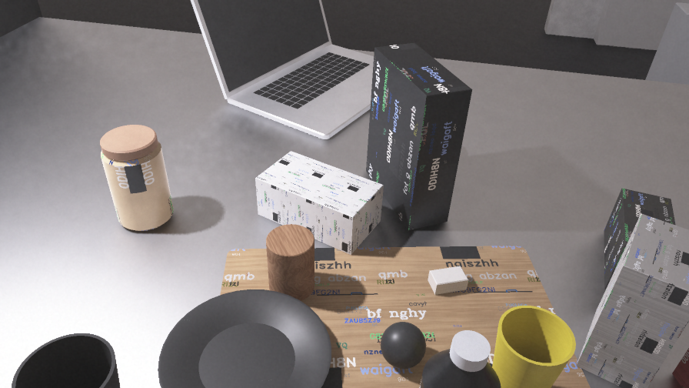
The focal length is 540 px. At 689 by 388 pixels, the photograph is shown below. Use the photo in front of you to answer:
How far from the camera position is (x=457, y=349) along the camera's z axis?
424 millimetres

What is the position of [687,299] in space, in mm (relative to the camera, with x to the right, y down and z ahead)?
(311, 96, 492)

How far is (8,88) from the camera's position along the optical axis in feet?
3.57

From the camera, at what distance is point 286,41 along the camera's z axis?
1180 mm

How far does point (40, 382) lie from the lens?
472 millimetres

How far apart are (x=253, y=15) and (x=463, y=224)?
2.035 ft

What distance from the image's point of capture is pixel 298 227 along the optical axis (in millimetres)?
656

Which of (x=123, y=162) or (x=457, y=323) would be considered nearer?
(x=457, y=323)

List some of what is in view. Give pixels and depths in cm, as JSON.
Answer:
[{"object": "ball", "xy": [403, 345], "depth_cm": 56.5}, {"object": "block", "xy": [447, 280], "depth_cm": 67.5}, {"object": "box", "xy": [415, 132], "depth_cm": 69.8}]

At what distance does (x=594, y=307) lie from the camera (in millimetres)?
674

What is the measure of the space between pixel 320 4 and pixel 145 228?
738 millimetres

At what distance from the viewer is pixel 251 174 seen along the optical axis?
34.61 inches

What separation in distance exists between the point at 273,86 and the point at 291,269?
57.5 centimetres

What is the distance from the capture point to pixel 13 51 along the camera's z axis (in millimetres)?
1235

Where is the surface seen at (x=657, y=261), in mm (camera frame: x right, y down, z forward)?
(298, 64, 517)

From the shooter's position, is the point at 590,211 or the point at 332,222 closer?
the point at 332,222

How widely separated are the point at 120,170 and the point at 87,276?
0.14m

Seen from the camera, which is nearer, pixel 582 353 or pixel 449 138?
pixel 582 353
